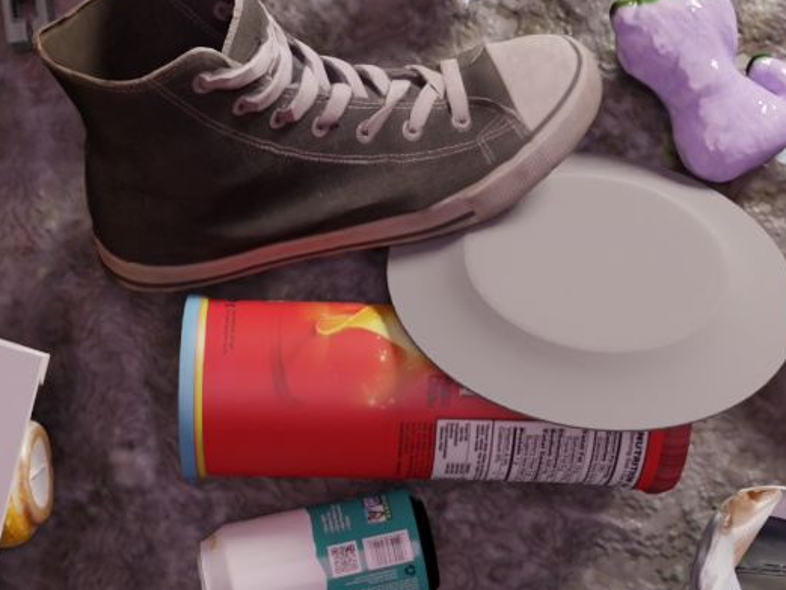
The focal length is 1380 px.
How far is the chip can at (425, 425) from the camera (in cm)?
61.0
